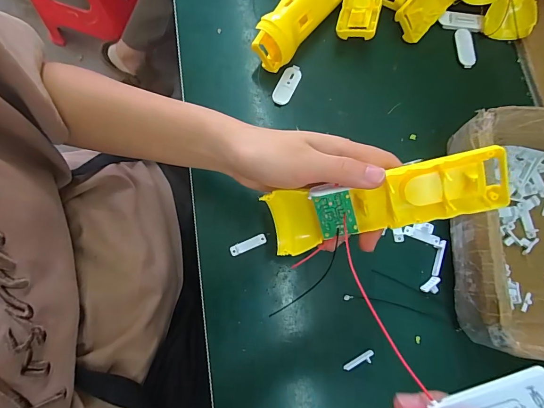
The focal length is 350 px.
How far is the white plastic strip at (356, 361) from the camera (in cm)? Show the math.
Endpoints: (343, 370), (373, 351)
Real size ≈ 3.3 cm
Size in pixels = √((373 - 343)² + (370 - 351)²) = 36 px
Distance = focal length × real size / size in pixels = 350 × 3.3 / 36 = 32.1 cm
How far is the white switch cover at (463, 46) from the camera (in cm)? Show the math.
Endpoints: (461, 28), (469, 68)
Real size ≈ 4.8 cm
Size in pixels = √((469 - 461)² + (68 - 28)²) = 41 px
Distance = focal length × real size / size in pixels = 350 × 4.8 / 41 = 41.0 cm
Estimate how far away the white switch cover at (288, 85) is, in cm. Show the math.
Endpoints: (296, 66), (277, 104)
Real size ≈ 4.9 cm
Size in pixels = √((296 - 277)² + (104 - 66)²) = 42 px
Distance = focal length × real size / size in pixels = 350 × 4.9 / 42 = 40.8 cm
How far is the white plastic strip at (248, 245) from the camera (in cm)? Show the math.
Endpoints: (230, 252), (266, 237)
Real size ≈ 3.9 cm
Size in pixels = √((266 - 230)² + (252 - 237)²) = 39 px
Distance = focal length × real size / size in pixels = 350 × 3.9 / 39 = 35.0 cm
